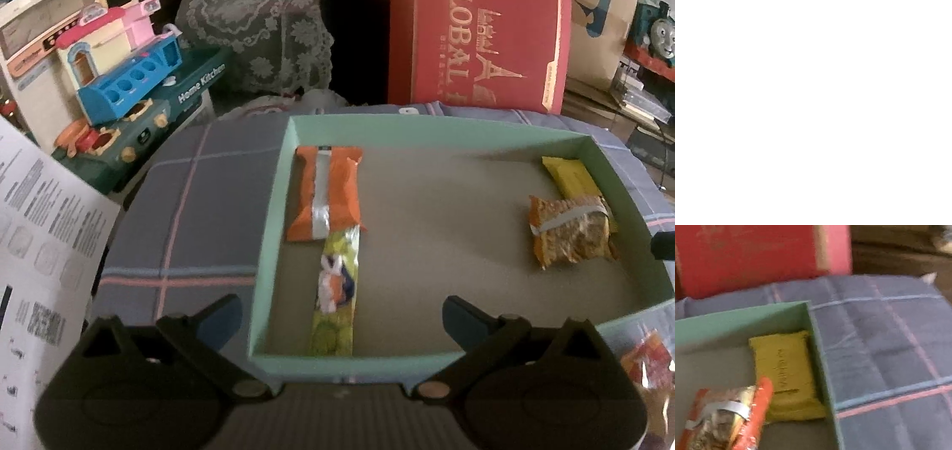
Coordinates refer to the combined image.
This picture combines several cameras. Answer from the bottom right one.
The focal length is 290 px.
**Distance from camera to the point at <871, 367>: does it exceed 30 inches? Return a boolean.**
false

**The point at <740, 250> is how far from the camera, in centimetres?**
48.2 centimetres

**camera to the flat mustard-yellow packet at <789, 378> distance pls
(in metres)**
0.289 metres

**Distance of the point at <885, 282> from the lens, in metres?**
0.468 metres

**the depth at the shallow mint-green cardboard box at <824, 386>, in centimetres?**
25.9 centimetres

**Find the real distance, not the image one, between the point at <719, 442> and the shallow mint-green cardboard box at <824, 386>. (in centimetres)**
10.6 centimetres

